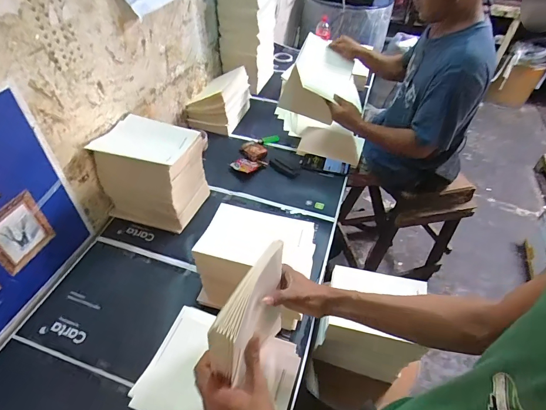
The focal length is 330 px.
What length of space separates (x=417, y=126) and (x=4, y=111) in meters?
1.073

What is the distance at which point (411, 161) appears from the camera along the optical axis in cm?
124.4

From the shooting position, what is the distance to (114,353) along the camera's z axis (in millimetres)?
719

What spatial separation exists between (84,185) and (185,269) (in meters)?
0.340

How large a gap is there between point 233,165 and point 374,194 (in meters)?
0.906

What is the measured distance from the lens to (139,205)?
941 millimetres

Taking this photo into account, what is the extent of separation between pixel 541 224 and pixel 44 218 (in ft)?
8.302

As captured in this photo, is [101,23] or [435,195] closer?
[101,23]

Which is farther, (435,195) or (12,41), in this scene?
(435,195)

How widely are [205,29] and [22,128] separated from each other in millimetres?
794

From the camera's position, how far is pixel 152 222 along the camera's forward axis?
964 millimetres

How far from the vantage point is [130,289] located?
82.5 centimetres

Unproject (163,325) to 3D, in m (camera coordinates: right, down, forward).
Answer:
(-0.255, 0.280, 0.777)

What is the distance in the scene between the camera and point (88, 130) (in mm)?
829

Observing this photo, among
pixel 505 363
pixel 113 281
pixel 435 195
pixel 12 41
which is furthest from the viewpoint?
pixel 435 195

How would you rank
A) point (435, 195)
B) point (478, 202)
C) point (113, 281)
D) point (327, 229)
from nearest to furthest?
point (113, 281), point (327, 229), point (435, 195), point (478, 202)

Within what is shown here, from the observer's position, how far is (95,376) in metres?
0.679

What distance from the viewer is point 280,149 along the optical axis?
1252mm

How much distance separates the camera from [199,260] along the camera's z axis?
2.270ft

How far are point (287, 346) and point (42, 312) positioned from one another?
594 mm

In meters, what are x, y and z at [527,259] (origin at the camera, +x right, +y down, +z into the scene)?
(1.525, 0.329, 2.002)

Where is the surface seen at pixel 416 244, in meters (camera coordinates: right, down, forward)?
(0.873, 0.241, 2.032)

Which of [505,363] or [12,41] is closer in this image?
[505,363]
